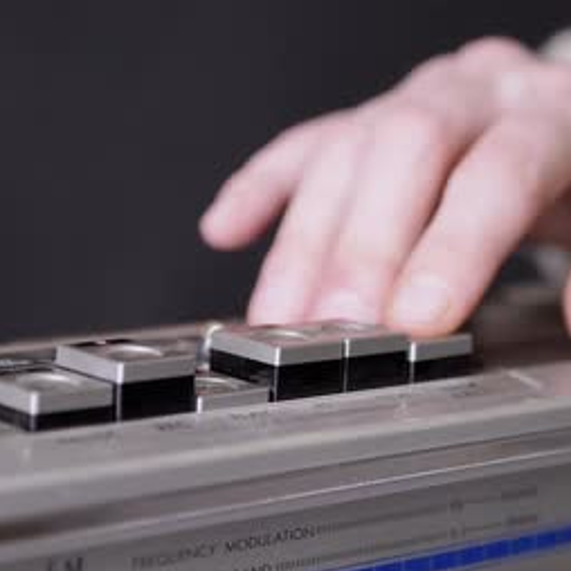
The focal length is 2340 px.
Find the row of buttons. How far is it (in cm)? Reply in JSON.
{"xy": [203, 372], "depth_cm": 38.2}
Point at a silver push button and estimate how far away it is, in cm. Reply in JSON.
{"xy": [138, 374], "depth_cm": 35.5}
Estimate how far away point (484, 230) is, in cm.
42.6
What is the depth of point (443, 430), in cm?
36.4
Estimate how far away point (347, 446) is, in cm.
35.3
